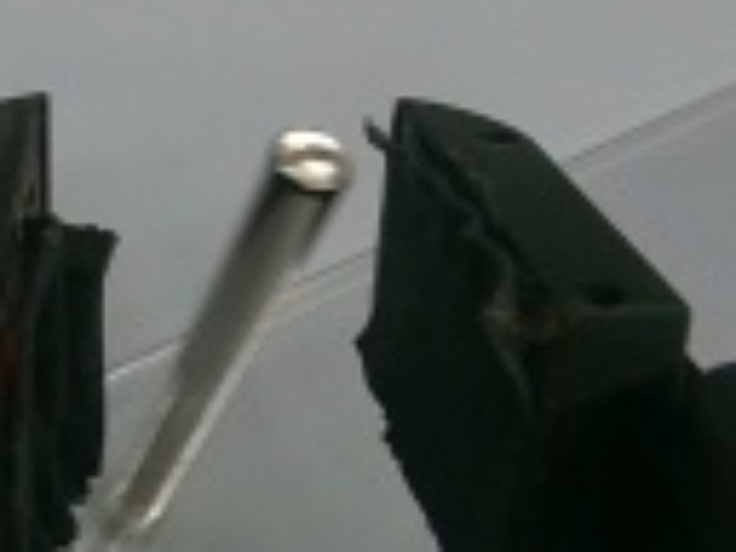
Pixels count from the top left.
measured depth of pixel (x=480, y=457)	3.4 inches
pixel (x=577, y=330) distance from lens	3.1 inches
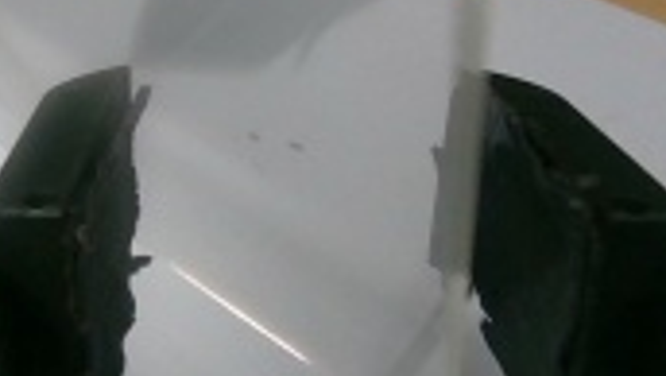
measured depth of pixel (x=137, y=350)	8.2 inches
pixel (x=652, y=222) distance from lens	3.0 inches
